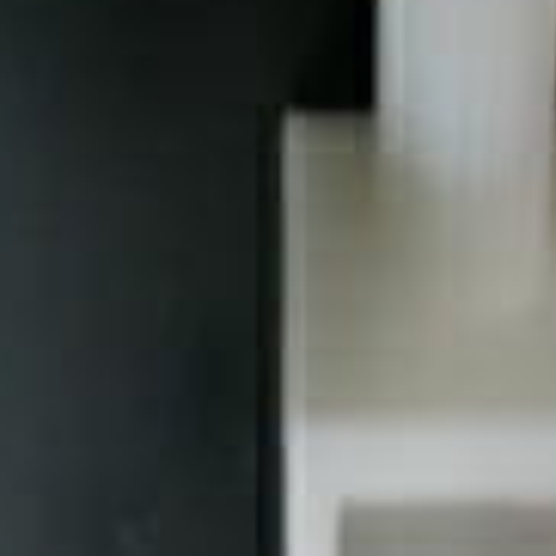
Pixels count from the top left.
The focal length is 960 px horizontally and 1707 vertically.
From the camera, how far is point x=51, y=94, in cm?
Roughly 9.6 cm from the viewpoint.
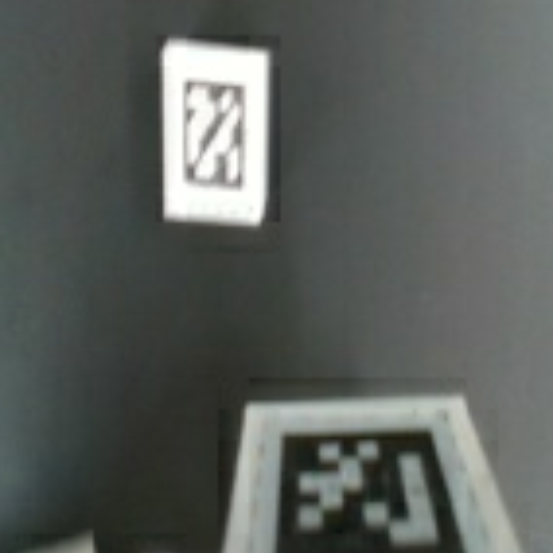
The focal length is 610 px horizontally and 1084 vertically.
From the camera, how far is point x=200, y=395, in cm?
Roughly 23.6 cm from the viewpoint.
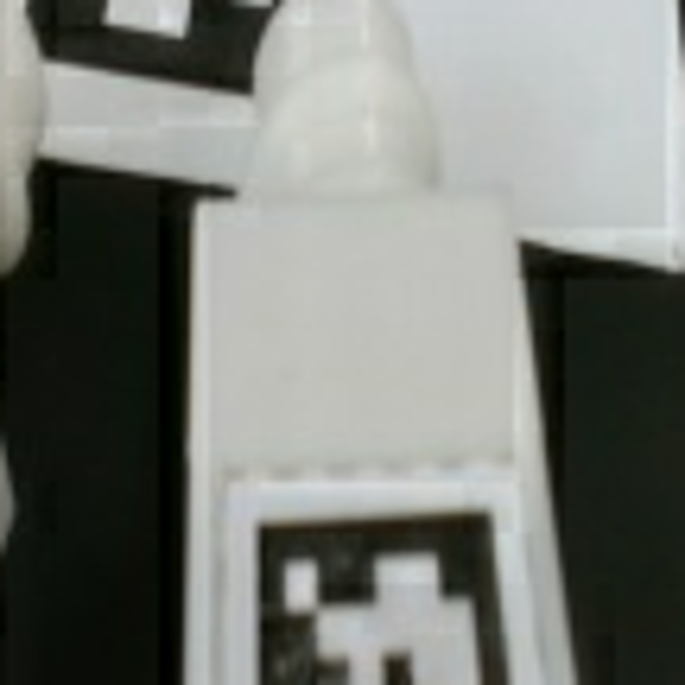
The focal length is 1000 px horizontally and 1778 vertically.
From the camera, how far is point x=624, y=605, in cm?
Roughly 11.5 cm from the viewpoint.
